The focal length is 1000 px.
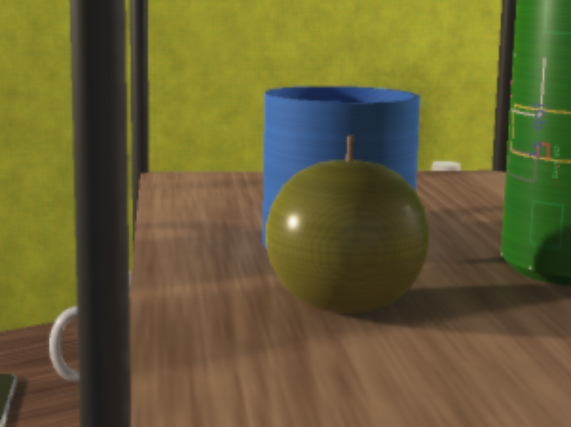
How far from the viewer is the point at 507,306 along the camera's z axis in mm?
414

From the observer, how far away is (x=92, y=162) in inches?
8.51

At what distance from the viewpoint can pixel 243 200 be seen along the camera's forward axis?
608mm

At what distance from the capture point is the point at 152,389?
324 mm

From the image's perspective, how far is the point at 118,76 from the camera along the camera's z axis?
21.4 cm
